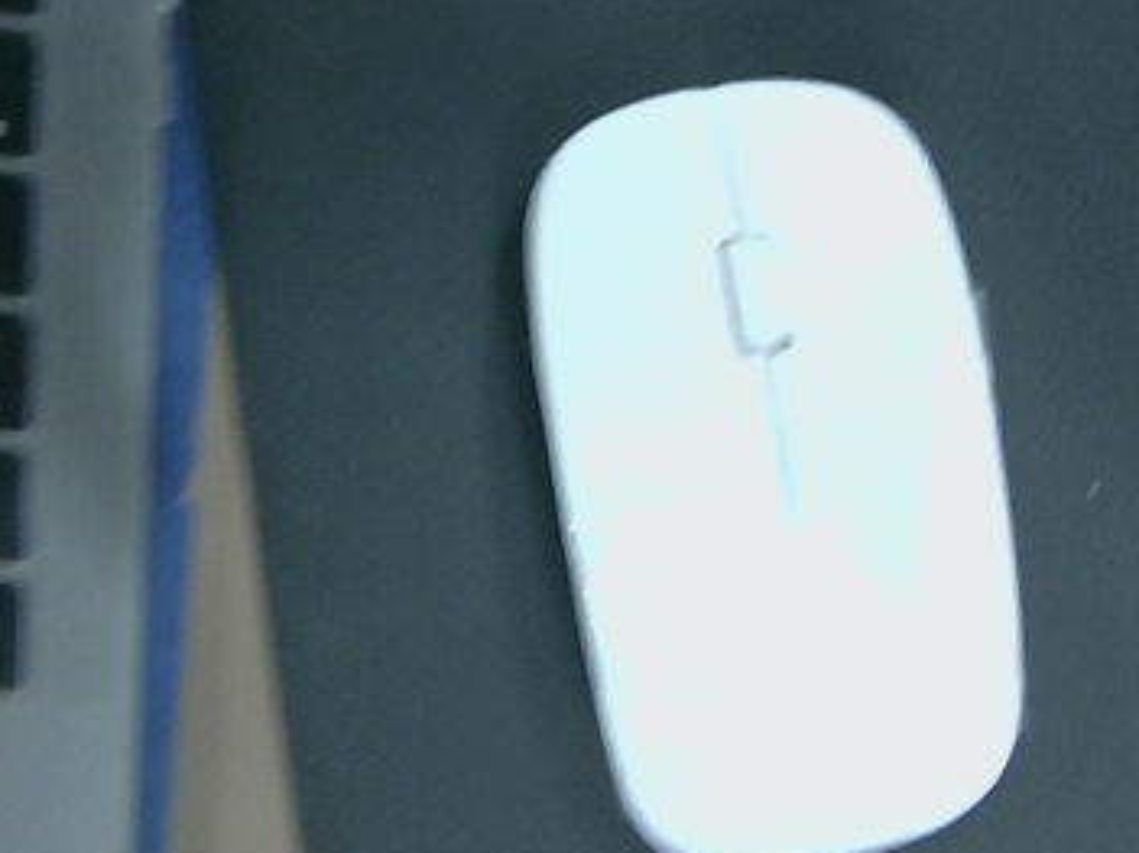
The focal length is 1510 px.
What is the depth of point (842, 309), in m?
0.199
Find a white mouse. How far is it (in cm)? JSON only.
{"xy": [760, 368], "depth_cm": 19.8}
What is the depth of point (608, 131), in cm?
19.4
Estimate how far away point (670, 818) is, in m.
0.209
